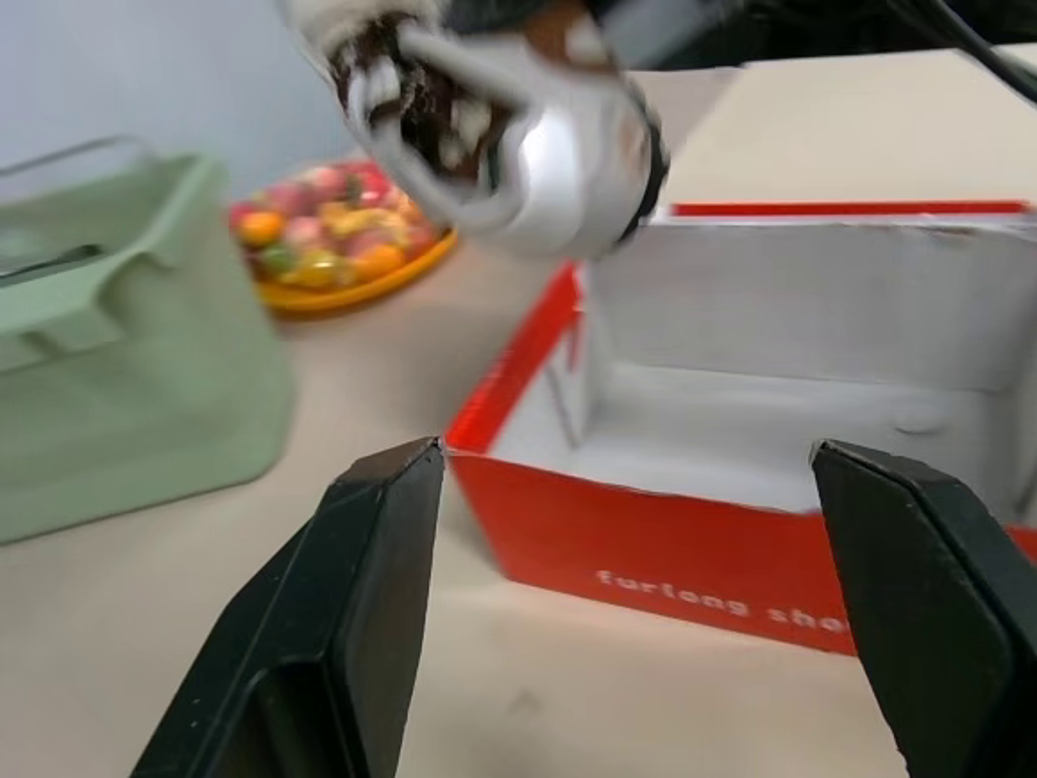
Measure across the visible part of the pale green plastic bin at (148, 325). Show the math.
Actual size ≈ 19.4 cm
Edges: (148, 147), (148, 507)
Size in the image = 507 − 147 = 360 px
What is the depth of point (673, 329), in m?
0.344
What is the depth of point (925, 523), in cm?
7.2
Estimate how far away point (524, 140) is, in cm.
20.2
